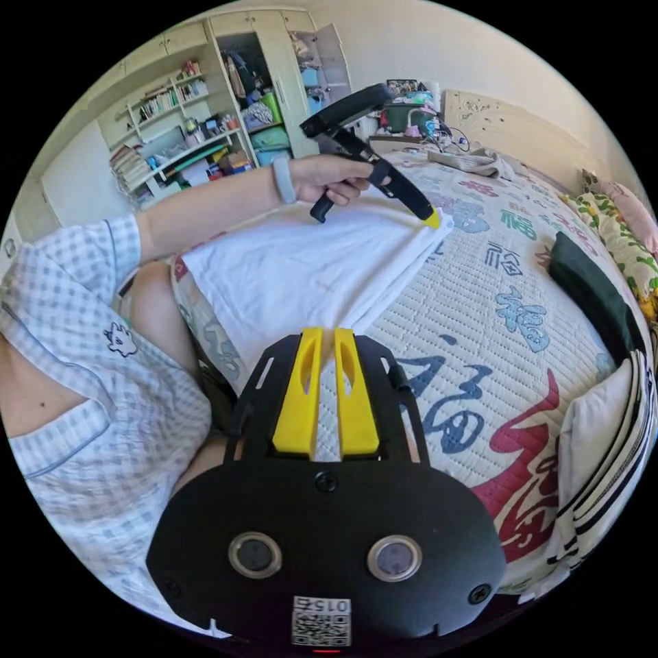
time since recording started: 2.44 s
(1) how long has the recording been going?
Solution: 2.44 seconds
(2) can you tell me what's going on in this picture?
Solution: someone in checkered clothes is holding a black gripper tool with a yellow tip to a white cloth in a bedroom, with another black and yellow gripper in the foreground.
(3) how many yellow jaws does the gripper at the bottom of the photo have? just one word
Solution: two
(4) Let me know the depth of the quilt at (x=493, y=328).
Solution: 16.3 centimetres
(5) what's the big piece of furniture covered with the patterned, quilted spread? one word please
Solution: bed
